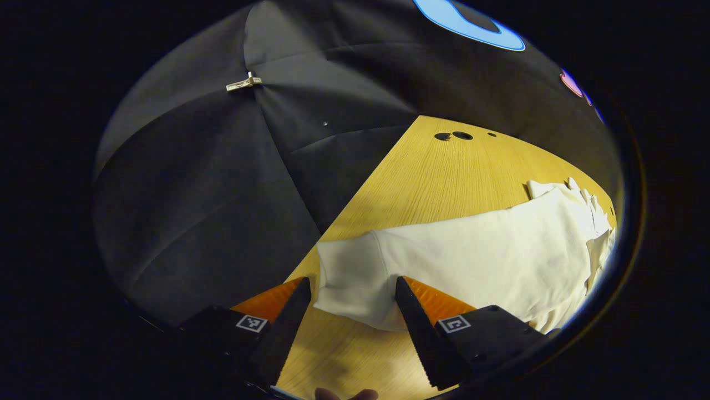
<question>Point (484, 110) is how far from the camera?
(A) 16 centimetres
(B) 34 centimetres</question>
<answer>(B)</answer>
<question>Point (367, 169): more than 30 centimetres from the lens or not?
(A) No
(B) Yes</question>
<answer>(B)</answer>
<question>Camera-to-point (295, 124) range?
(A) 89 centimetres
(B) 44 centimetres
(C) 22 centimetres</question>
<answer>(B)</answer>
<question>Quick one: depth of point (414, 239)?
(A) 8 centimetres
(B) 34 centimetres
(C) 17 centimetres
(D) 4 centimetres</question>
<answer>(C)</answer>
